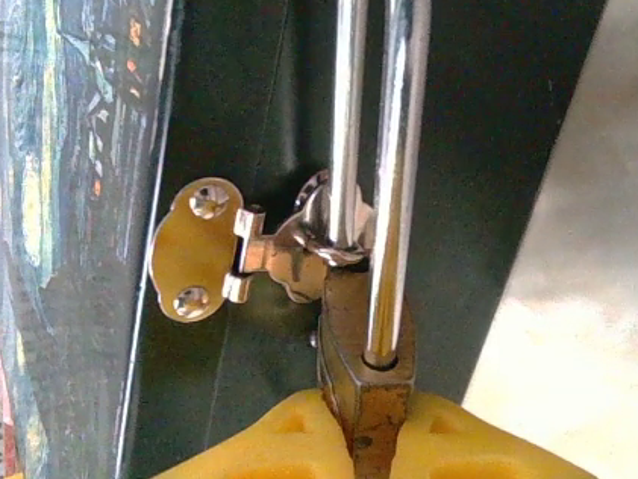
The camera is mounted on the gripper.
Which sits closer to the camera, the spot at (x=587, y=305) or the metal latch seen at (x=206, y=249), in this frame?
Answer: metal latch seen at (x=206, y=249)
how far away is the small brass padlock seen at (x=352, y=369) from the metal latch seen at (x=206, y=249)
[m] Digits only.
Answer: 0.027
Is the small brass padlock seen at (x=352, y=369) nearer the camera than the spot at (x=552, y=128), or is it the reverse?
Answer: small brass padlock seen at (x=352, y=369)
From this vantage point, how far off is the spot at (x=255, y=249) in m? Digits only.
Answer: 0.088
I want to know how far the spot at (x=285, y=279) is from the camera. [m] Digits only.
Answer: 0.092
Is the separation between the spot at (x=619, y=23) and the camera under 0.044 metres? True or false?
Answer: False.
What distance separates the spot at (x=108, y=372) from the camera in m? Digits only.
Answer: 0.104
